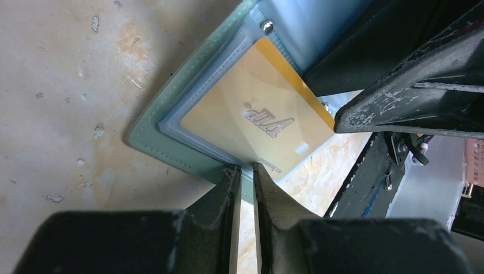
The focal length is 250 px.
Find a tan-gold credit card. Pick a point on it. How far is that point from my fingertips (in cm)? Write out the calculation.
Where the fingertips would meet: pixel (246, 169), depth ~ 14.9 cm
Tan-gold credit card: pixel (259, 115), depth ~ 13.7 cm
Ahead = object depth - fingertip depth = 13.7 - 14.9 = -1.2 cm
Right of the fingertips ~ 0.7 cm
Down from the fingertips ~ -3.1 cm
Total distance = sqrt(ahead**2 + right**2 + down**2) = sqrt((-1.2)**2 + 0.7**2 + (-3.1)**2) = 3.4 cm
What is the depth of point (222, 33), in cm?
12.3
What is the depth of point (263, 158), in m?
0.152
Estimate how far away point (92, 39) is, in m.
0.098
